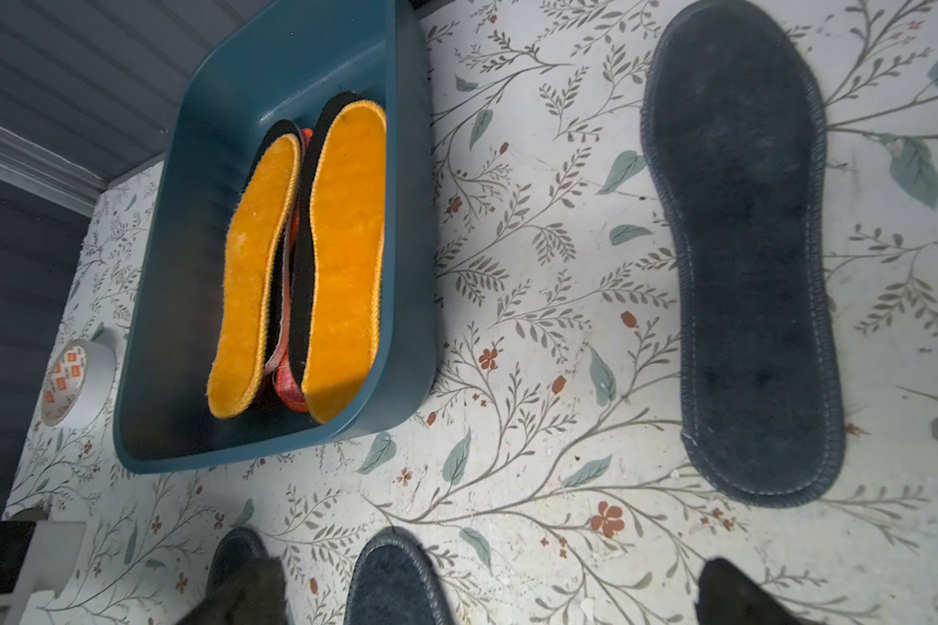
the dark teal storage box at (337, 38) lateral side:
Left.
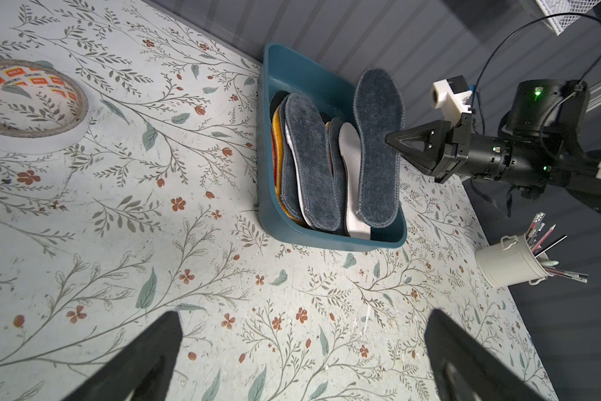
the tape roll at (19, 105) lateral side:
Left.
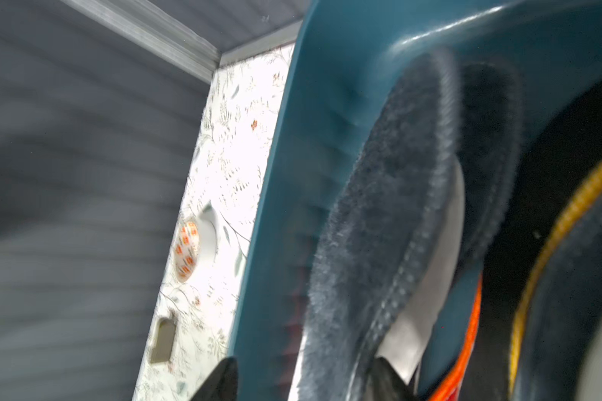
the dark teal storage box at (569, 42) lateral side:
Right.
